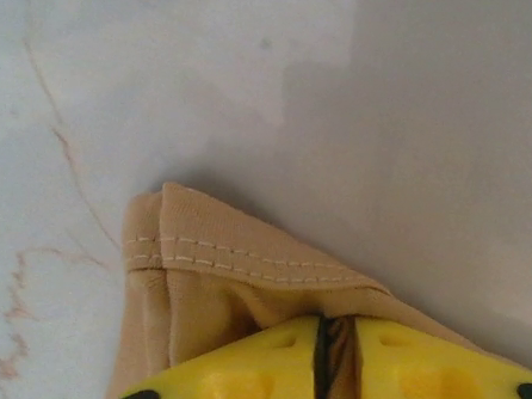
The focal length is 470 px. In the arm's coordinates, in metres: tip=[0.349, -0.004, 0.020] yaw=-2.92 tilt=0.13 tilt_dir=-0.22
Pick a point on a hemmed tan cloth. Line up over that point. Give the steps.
Hemmed tan cloth: at (223, 266)
Going straight down, the gripper lands at: (338, 338)
Error right in the picture: about -0.020 m
Error up in the picture: about 0.020 m
Picture right, in the arm's axes = (cos(yaw), sin(yaw)) = (cos(-2.92), sin(-2.92)) = (-0.976, -0.220)
Picture up, in the arm's axes = (-sin(yaw), cos(yaw)) = (0.220, -0.976)
Move = error right * picture right + error up * picture up = -0.020 * (-0.976, -0.220) + 0.020 * (0.220, -0.976) = (0.024, -0.015) m
Goal = tip + move = (0.349, -0.004) + (0.024, -0.015) = (0.373, -0.019) m
Length of the move = sqrt(0.024^2 + (-0.015)^2) = 0.028 m
Already lined up (within 0.02 m)? 0.028 >= 0.02, so no
